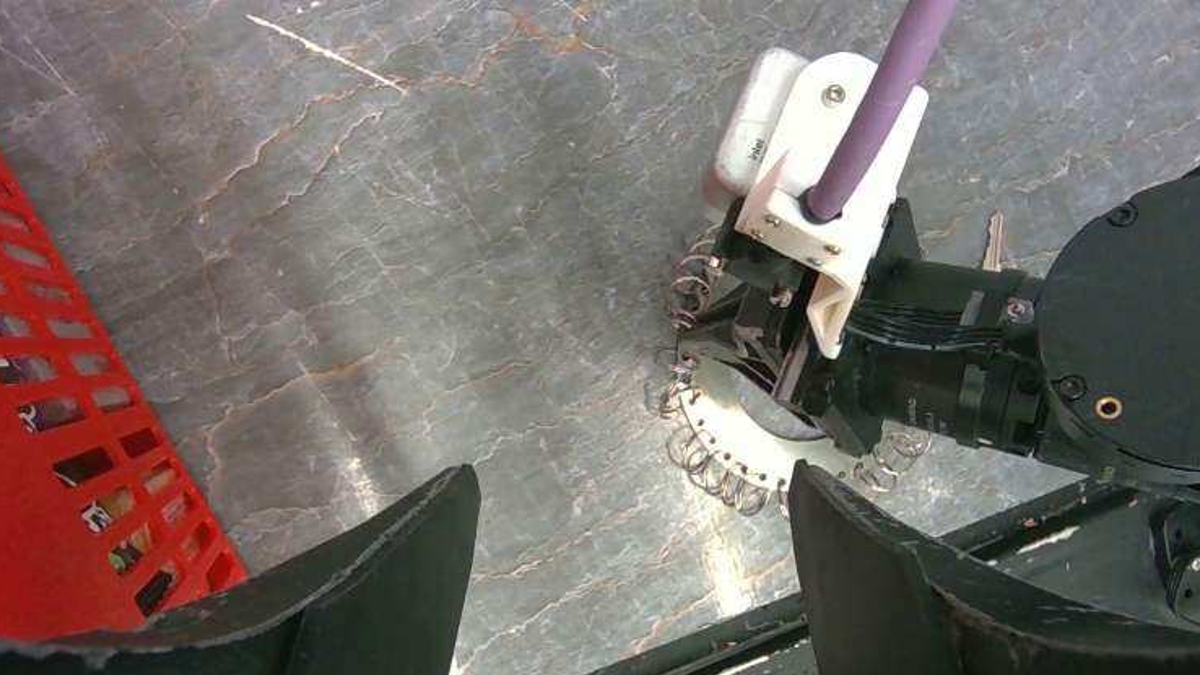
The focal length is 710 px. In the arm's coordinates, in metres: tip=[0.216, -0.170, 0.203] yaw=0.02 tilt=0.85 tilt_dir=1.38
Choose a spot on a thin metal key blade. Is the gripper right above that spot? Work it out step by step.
Thin metal key blade: at (995, 244)
Going straight down, the gripper lands at: (542, 410)
Error right in the image: about 0.251 m
Error up in the image: about 0.087 m
Image right, in the arm's axes = (cos(yaw), sin(yaw)) = (cos(0.02), sin(0.02)) = (1.000, 0.020)
Image up, in the arm's axes = (-sin(yaw), cos(yaw)) = (-0.020, 1.000)
Move = error right * image right + error up * image up = 0.251 * (1.000, 0.020) + 0.087 * (-0.020, 1.000) = (0.249, 0.092) m
Goal = tip + move = (0.216, -0.170) + (0.249, 0.092) = (0.465, -0.078) m
Distance to move = sqrt(0.249^2 + 0.092^2) = 0.265 m
Lined up (within 0.02 m)? 0.265 >= 0.02, so no
